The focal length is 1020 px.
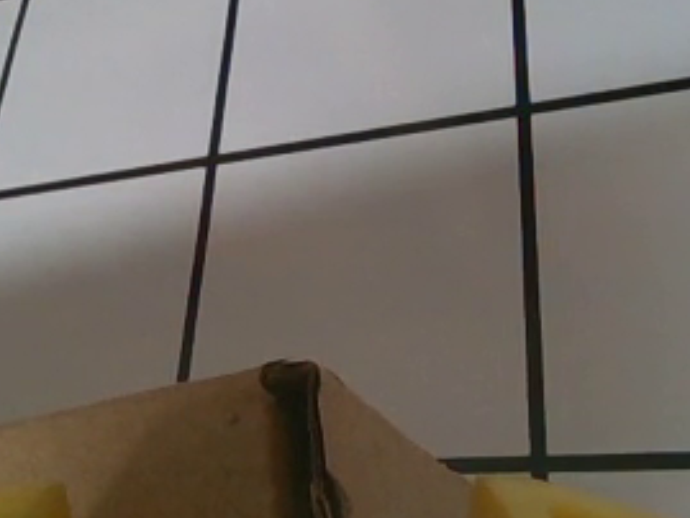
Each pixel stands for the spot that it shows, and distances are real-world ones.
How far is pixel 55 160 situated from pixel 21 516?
0.286m

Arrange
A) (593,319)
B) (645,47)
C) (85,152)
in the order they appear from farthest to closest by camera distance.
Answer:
(85,152)
(645,47)
(593,319)

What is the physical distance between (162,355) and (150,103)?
9.6 cm

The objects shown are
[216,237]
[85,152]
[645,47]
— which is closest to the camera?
[645,47]

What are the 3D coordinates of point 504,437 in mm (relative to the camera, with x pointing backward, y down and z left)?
(-253, 42, -38)

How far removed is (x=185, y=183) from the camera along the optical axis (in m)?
0.325

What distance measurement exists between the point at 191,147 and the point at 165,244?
36mm

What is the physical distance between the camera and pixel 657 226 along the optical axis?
0.262 m

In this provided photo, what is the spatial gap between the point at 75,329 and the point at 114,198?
0.153ft

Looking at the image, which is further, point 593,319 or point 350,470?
point 593,319

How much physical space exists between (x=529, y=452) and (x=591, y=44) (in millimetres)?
118

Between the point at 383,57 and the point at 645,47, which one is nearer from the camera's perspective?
the point at 645,47

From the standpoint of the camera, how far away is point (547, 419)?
0.251 meters

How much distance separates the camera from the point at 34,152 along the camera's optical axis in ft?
1.174

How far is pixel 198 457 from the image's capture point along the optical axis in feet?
0.311

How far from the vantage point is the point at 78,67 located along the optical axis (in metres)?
0.369

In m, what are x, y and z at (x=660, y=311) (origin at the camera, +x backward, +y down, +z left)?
(-0.253, 0.012, -0.075)

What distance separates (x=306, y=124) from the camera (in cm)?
31.7

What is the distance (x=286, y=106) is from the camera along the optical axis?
1.061ft

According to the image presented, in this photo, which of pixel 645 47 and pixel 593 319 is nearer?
pixel 593 319

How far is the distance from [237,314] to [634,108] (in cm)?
12.4

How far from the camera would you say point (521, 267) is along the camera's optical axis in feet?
0.887

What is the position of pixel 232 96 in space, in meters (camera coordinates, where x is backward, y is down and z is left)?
(-0.334, -0.054, 0.038)
